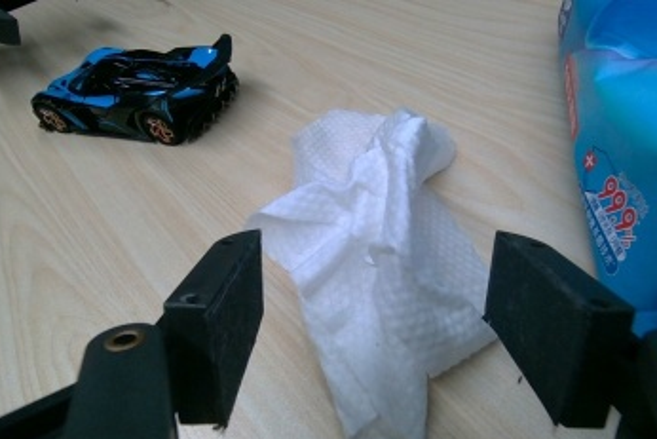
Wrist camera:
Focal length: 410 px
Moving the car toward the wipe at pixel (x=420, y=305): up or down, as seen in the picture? Down.
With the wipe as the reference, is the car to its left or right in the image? Left.
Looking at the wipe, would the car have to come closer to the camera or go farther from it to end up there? Closer.
